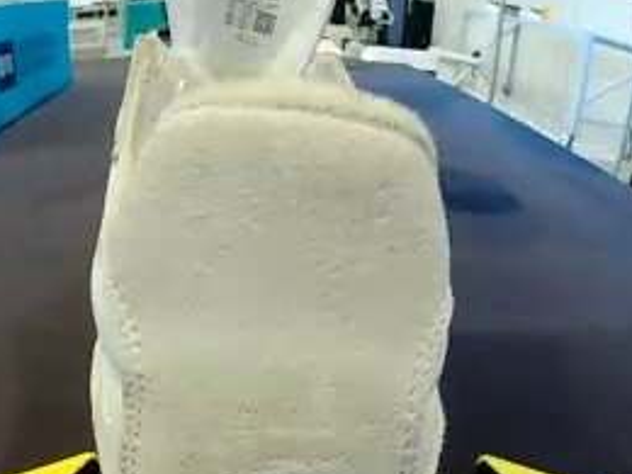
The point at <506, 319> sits 231 mm from the camera.
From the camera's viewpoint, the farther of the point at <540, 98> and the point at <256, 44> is the point at <540, 98>.
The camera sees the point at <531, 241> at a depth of 310 mm.
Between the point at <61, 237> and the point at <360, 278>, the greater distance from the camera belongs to the point at <61, 237>.
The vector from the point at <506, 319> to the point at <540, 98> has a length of 4120 mm.
